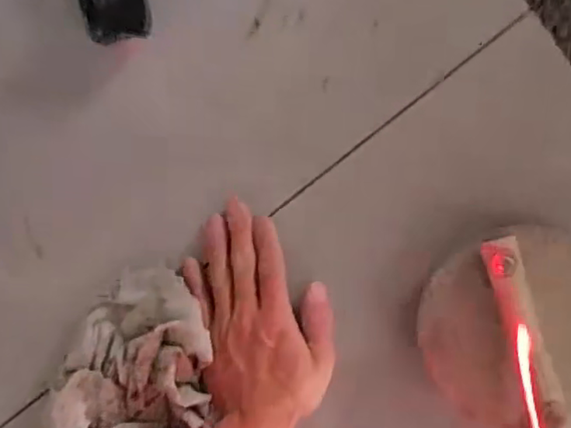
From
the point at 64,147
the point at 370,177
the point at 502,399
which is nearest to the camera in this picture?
the point at 502,399

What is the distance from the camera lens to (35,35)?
575 mm

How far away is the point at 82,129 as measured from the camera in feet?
1.850

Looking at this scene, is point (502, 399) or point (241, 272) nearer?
point (502, 399)

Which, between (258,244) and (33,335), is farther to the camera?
(33,335)

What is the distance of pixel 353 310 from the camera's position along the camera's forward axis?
49.8 cm

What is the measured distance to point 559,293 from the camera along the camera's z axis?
0.428 metres

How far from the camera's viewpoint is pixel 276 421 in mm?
466

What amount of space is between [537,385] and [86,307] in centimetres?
37.5

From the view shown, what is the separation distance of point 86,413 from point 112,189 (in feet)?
0.618

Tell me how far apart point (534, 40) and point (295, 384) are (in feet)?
1.066

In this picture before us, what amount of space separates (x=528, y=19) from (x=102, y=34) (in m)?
0.337

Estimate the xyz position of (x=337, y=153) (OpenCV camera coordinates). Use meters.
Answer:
(0.044, -0.047, 0.508)

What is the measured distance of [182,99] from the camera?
0.548m

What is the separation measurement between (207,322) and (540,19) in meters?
0.360

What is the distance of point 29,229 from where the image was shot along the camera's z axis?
0.570 meters

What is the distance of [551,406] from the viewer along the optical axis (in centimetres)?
39.3

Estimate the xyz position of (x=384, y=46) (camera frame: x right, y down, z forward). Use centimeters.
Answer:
(7.9, -12.8, 50.0)

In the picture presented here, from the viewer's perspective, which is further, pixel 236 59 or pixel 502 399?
pixel 236 59

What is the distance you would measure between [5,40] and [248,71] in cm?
21.1

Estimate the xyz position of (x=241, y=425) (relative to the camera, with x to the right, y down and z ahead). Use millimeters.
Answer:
(-33, 165, 468)

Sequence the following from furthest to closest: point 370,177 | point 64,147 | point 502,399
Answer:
point 64,147 > point 370,177 > point 502,399

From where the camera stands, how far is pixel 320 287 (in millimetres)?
503
